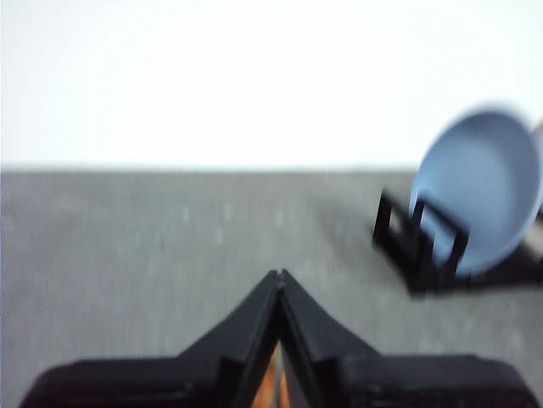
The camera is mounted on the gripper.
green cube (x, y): Not in the image.
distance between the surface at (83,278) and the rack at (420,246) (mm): 379
